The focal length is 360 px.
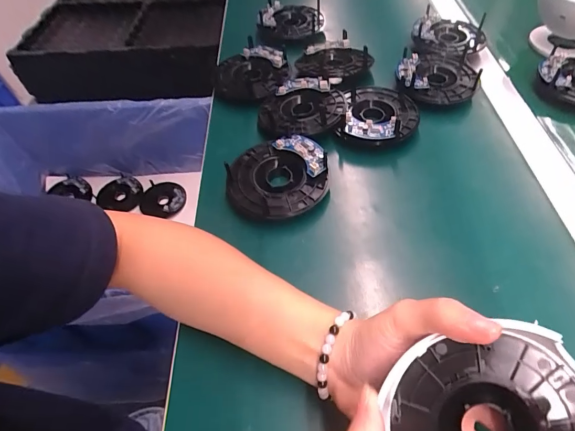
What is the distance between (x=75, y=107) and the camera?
77.0 centimetres

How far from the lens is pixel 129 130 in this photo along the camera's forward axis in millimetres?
789

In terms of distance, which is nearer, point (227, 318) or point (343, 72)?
point (227, 318)

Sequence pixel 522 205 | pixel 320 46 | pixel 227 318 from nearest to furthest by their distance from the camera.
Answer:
pixel 227 318
pixel 522 205
pixel 320 46

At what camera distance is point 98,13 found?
1.03 metres

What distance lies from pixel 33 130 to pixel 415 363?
0.93 metres

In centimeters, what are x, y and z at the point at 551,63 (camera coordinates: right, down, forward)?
(33.7, -19.5, 43.5)

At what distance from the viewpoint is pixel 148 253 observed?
0.27 metres

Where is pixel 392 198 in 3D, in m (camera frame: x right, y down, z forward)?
(0.105, -0.017, 0.352)

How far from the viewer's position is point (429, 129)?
0.40 metres

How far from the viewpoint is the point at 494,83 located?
0.52 m

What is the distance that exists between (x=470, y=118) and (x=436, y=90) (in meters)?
0.05

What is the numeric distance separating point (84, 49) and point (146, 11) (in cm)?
20.6

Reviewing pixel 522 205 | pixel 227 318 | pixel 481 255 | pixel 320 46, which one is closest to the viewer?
pixel 227 318

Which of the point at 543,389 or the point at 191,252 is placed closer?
the point at 543,389

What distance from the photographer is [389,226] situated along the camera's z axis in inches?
13.06

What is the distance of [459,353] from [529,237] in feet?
0.58

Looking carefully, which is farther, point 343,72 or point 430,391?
point 343,72

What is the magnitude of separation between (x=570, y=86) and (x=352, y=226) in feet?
1.11

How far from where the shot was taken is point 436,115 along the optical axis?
0.41 meters

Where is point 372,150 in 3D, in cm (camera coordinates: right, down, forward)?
(9.4, -7.2, 39.0)

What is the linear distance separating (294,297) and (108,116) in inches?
27.27

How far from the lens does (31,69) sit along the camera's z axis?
2.994 feet
